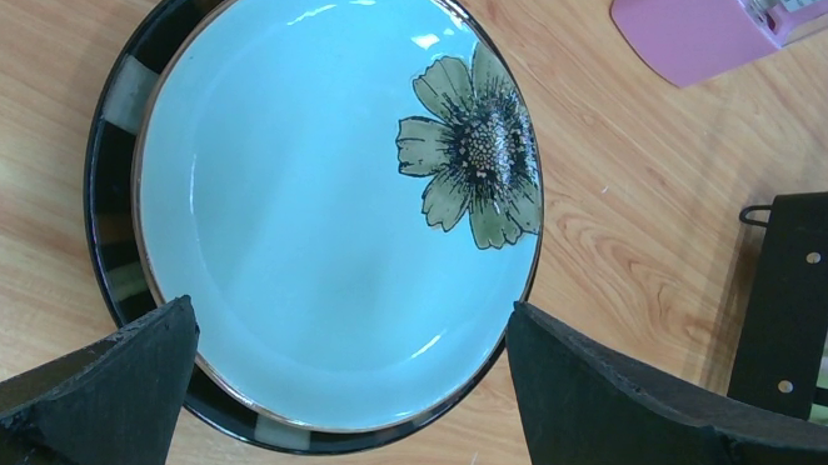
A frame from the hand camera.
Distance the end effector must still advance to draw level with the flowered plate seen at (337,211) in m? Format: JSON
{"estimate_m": 0.088}

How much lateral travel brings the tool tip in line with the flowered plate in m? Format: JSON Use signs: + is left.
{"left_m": 0.008}

